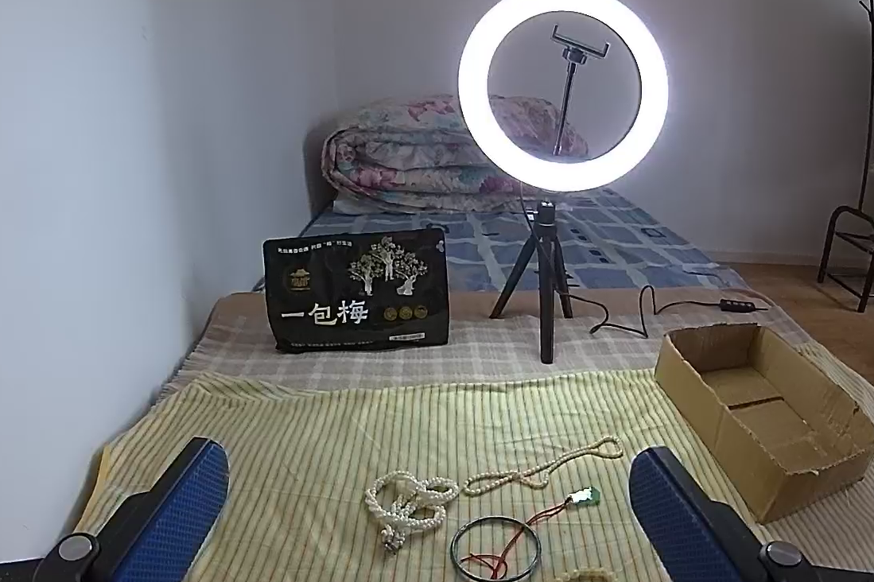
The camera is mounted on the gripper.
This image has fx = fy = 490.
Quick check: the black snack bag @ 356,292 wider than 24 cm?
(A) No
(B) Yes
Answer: A
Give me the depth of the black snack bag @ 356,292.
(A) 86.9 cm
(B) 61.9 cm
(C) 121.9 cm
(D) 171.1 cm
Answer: B
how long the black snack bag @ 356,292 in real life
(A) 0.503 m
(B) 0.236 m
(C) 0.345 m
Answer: B
